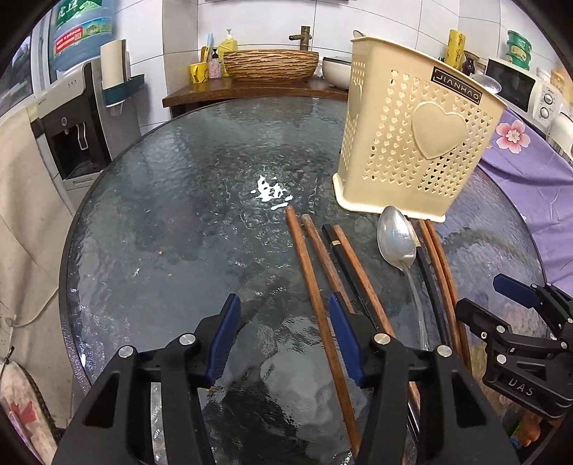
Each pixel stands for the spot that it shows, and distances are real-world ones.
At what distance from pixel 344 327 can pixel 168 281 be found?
0.410 ft

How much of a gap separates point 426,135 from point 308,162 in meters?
0.153

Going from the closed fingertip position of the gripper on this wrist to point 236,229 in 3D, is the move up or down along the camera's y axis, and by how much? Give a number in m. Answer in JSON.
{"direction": "up", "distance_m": 0.044}

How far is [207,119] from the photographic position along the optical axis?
36.9 centimetres

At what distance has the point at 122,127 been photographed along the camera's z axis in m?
0.571

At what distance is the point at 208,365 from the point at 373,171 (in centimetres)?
17.7

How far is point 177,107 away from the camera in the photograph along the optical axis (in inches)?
26.52

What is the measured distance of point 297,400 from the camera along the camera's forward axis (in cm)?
9.9

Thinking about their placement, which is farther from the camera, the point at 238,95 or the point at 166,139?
the point at 238,95

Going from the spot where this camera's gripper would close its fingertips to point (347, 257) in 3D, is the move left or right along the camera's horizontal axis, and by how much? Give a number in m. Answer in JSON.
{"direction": "right", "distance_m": 0.046}

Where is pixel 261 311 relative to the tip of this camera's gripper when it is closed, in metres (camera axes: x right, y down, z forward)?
(-0.015, 0.011, 0.005)

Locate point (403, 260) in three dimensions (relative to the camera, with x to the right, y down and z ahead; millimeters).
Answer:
(94, 16, 158)

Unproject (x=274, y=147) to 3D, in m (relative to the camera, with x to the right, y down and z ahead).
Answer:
(-0.016, -0.127, 0.282)

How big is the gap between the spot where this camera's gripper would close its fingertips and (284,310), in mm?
12

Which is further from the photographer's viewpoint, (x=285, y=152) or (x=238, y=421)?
(x=285, y=152)

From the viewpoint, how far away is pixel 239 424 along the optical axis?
0.088 metres

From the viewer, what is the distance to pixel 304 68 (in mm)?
622

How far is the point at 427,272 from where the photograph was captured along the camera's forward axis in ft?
0.515

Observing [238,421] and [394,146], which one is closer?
[238,421]

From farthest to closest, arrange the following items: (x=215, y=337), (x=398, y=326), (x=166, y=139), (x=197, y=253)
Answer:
1. (x=166, y=139)
2. (x=197, y=253)
3. (x=398, y=326)
4. (x=215, y=337)

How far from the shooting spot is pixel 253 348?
119 mm

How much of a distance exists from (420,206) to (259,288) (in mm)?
174

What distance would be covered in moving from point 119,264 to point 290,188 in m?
0.180

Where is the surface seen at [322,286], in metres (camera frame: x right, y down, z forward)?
(0.025, 0.032, 0.149)

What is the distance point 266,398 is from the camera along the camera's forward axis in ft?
0.327

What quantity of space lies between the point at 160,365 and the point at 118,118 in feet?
2.861

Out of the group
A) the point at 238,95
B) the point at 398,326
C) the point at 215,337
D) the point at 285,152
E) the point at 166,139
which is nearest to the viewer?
the point at 215,337
